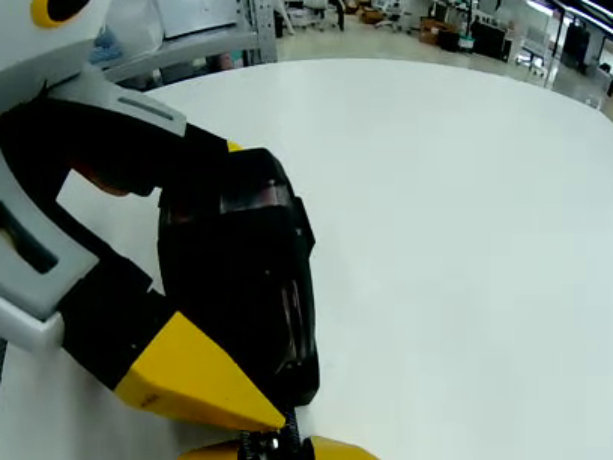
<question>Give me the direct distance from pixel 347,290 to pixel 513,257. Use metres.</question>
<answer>0.119 metres.</answer>
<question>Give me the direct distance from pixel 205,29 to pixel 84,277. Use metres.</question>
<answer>1.113 metres.</answer>
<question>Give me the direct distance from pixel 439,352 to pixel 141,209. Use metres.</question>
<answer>0.211 metres.</answer>
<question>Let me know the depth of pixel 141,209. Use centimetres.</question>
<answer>20.8 centimetres.</answer>
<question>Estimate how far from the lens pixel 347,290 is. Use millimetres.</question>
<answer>161 millimetres.</answer>
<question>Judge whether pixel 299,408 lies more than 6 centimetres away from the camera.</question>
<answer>Yes.</answer>
